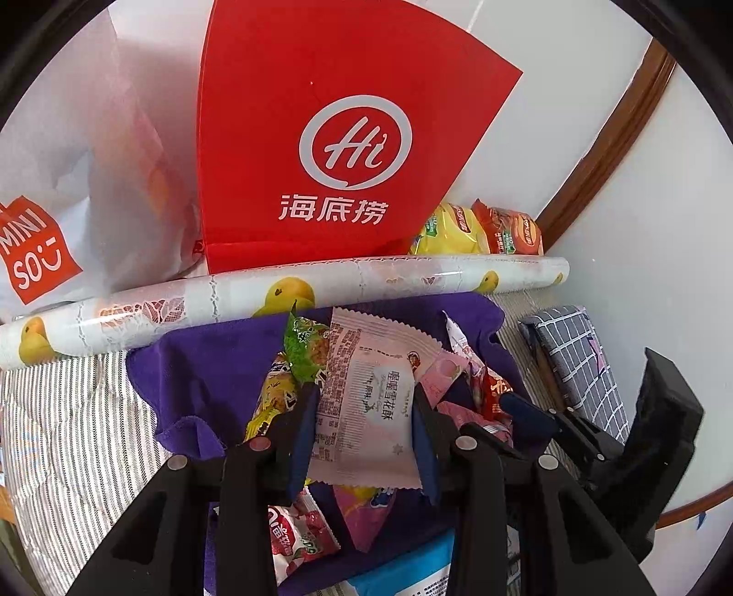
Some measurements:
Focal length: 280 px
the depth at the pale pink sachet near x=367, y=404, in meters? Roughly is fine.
0.10m
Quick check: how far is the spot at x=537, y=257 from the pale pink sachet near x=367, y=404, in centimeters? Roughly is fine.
44cm
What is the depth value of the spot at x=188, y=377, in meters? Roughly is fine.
0.19m
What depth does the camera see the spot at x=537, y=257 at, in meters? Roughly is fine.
0.40m
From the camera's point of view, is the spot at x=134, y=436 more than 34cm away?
No
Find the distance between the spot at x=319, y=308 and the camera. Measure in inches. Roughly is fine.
9in
